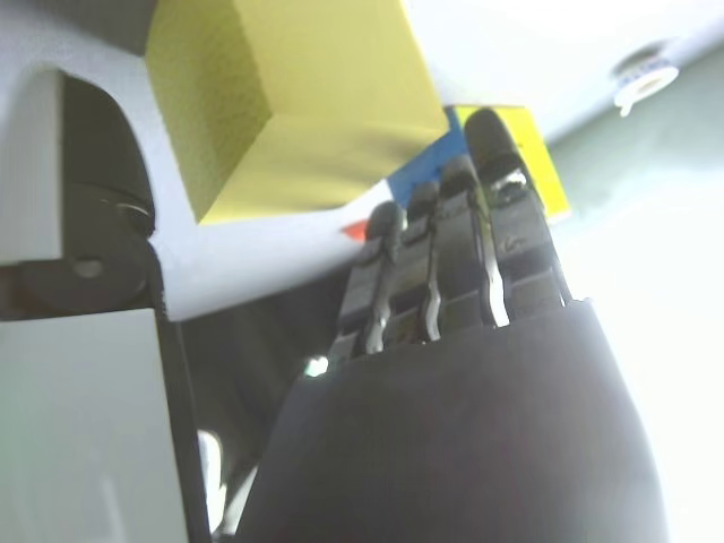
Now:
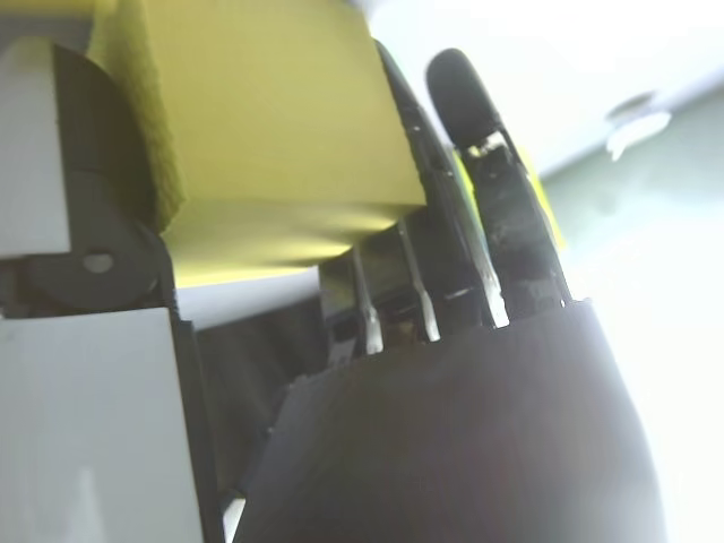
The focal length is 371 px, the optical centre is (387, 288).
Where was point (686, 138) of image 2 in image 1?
[695, 94]
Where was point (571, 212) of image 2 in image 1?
[578, 181]
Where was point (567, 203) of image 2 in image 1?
[574, 171]
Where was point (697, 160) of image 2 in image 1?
[707, 116]
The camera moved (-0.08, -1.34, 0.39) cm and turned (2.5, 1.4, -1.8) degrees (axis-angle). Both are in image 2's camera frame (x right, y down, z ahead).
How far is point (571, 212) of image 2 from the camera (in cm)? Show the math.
Same point in image 1: (578, 181)
Lens distortion: small
Corrected for the turn = (578, 181) rotated by (-2.5, -1.4, 1.8) degrees = (568, 205)
Disparity in y = 205 - 212 = -7 px, too small to triangulate
Depth: about 42.5 cm
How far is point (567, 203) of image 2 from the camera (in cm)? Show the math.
Same point in image 1: (574, 171)
Lens distortion: small
Corrected for the turn = (574, 171) rotated by (-2.5, -1.4, 1.8) degrees = (564, 195)
Disparity in y = 195 - 203 = -8 px, too small to triangulate
Depth: about 42.5 cm
